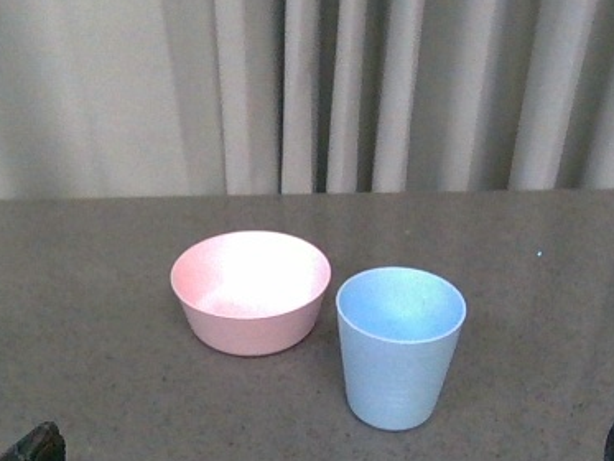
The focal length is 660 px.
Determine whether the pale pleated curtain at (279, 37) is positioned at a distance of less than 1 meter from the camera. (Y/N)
Y
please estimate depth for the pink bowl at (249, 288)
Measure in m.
0.549 meters
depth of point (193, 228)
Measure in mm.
671 millimeters
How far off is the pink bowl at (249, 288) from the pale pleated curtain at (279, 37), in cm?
26.5 centimeters
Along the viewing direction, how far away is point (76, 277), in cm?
58.4 centimeters
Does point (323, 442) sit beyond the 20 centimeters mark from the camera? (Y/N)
Y
